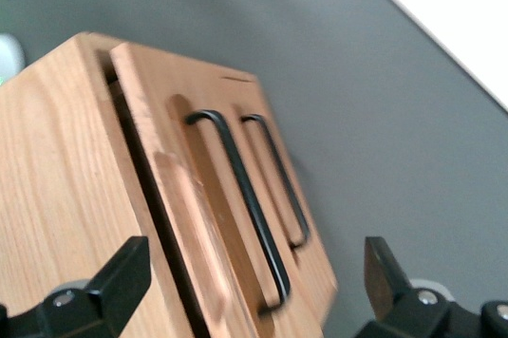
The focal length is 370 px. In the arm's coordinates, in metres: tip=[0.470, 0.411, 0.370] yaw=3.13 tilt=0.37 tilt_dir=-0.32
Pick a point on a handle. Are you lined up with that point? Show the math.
Handle: at (266, 240)
Where the gripper would land: (366, 149)
Offset right in the image ≈ -0.041 m
Offset up in the image ≈ -0.040 m
Image right, in the arm's axes = (cos(yaw), sin(yaw)) = (cos(3.13), sin(3.13)) = (-1.000, 0.012)
Image up, in the arm's axes = (-sin(yaw), cos(yaw)) = (-0.012, -1.000)
Move = offset right · image right + offset up · image up = -0.041 · (-1.000, 0.012) + (-0.040) · (-0.012, -1.000) = (0.041, 0.040) m
Goal = tip + move = (0.470, 0.411) + (0.041, 0.040) = (0.511, 0.451) m
Distance to move = √(0.041² + 0.040²) = 0.057 m
Lined up (within 0.02 m)? 0.057 ≥ 0.02, so no
